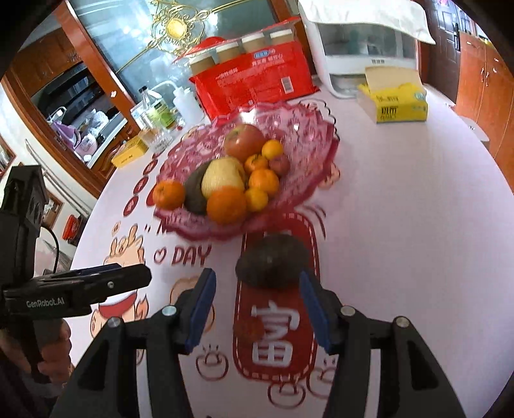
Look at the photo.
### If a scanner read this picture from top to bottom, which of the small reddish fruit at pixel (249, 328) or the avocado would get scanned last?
The small reddish fruit.

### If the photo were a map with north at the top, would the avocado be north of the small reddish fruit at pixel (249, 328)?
Yes.

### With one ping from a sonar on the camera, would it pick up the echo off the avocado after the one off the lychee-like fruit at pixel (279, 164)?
No.

